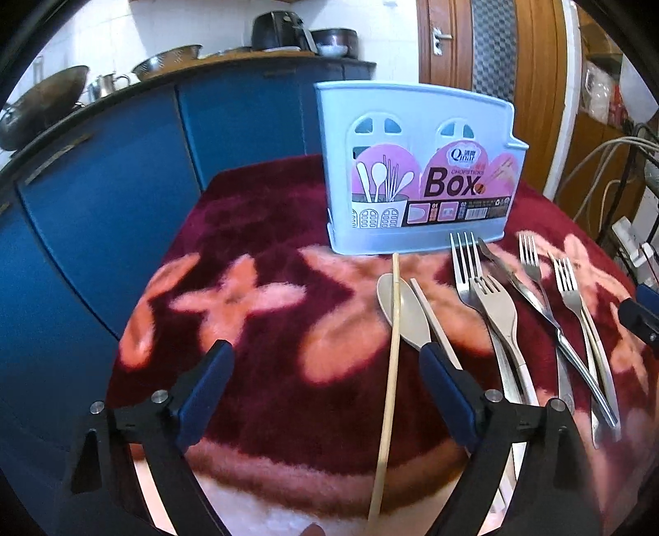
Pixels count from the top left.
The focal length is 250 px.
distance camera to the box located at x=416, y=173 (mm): 164
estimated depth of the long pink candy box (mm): Not in this picture.
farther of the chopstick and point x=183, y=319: point x=183, y=319
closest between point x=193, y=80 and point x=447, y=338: point x=447, y=338
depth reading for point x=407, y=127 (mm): 141
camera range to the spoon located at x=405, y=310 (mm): 156
